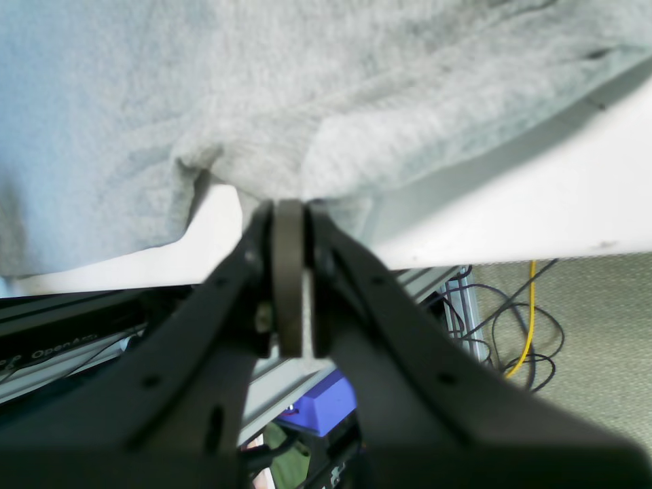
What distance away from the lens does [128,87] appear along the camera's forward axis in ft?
0.797

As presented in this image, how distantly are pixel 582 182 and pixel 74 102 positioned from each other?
1.116 feet

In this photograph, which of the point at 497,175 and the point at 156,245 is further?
the point at 156,245

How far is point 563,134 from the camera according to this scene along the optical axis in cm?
12.5

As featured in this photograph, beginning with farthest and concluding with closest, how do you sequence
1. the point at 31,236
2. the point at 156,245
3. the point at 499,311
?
the point at 499,311, the point at 31,236, the point at 156,245

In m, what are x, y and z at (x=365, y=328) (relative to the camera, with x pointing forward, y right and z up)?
(0.075, 0.008, -0.017)

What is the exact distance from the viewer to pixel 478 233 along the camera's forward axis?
5.65 inches

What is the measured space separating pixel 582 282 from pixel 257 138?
0.769 meters

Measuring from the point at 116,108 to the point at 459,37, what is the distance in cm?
23.2

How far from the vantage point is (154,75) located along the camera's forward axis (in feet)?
0.740

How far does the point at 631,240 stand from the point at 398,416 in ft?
0.343

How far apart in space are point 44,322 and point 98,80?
1.531m

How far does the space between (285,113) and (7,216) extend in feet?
1.417

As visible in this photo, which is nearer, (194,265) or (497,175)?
(497,175)

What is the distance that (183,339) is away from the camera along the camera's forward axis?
0.065m

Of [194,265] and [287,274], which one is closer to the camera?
[287,274]

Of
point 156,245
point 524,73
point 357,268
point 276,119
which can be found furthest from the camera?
point 156,245

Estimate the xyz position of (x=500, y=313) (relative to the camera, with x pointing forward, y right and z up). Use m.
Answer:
(0.820, 0.369, -0.147)

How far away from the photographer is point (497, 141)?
124 mm

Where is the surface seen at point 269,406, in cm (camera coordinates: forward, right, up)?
(33.3, -5.2, -14.6)

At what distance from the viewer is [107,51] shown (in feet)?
0.815

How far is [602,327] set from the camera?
73.4 centimetres

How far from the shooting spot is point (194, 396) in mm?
59
